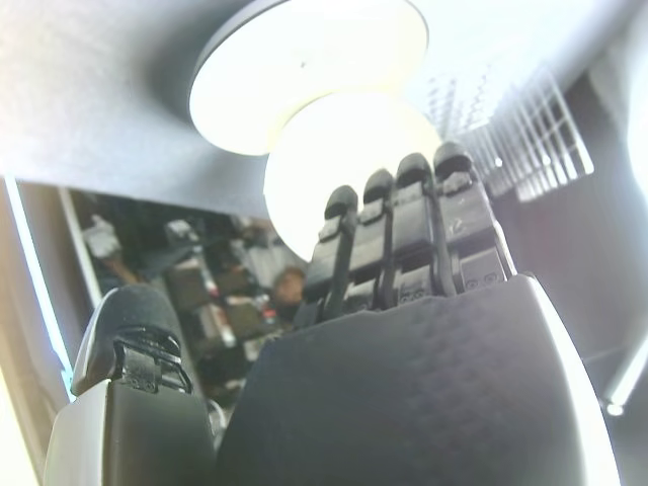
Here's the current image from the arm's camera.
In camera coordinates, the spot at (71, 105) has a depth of twenty-one centimetres.
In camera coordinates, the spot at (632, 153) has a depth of fifty-nine centimetres.
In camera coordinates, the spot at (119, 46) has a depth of nineteen centimetres.
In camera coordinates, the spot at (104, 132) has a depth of twenty-five centimetres.
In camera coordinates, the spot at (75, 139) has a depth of twenty-four centimetres.
